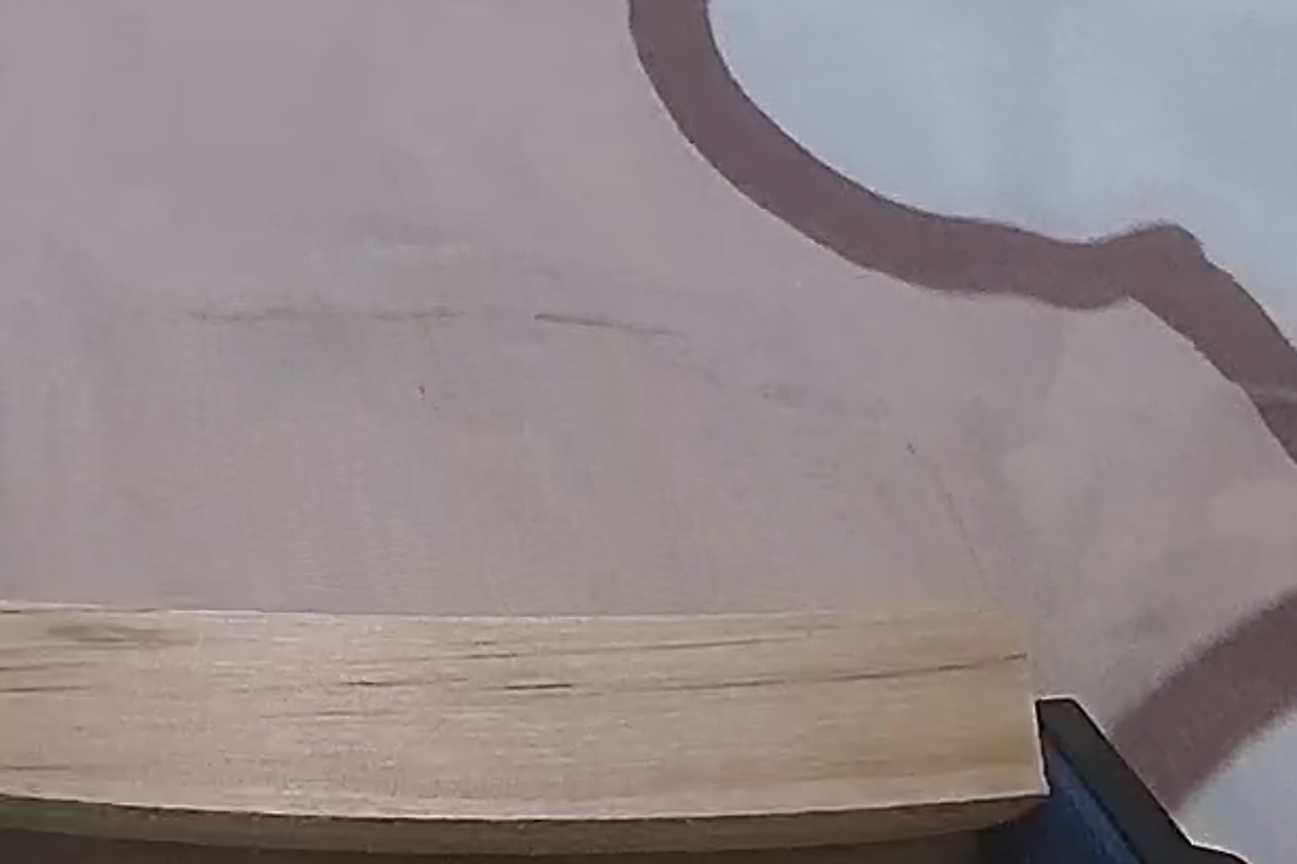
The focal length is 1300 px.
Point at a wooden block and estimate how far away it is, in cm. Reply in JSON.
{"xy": [453, 717], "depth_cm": 10.1}
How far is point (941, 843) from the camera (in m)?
0.104
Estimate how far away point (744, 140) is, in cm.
16.1
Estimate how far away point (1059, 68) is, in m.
0.165
